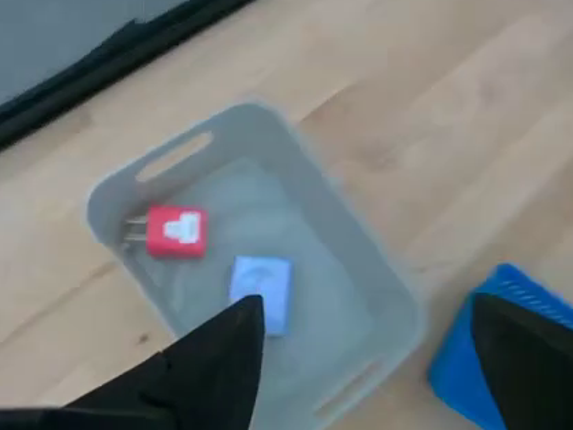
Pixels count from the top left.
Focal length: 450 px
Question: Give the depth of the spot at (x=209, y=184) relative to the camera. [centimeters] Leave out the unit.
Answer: 35.2

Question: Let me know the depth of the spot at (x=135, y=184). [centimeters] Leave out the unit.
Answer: 28.6

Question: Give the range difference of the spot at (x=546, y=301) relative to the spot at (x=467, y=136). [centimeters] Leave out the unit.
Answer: -8.0

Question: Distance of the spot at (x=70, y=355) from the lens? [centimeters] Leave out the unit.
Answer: 31.3

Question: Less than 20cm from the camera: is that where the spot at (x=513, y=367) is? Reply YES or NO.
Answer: YES

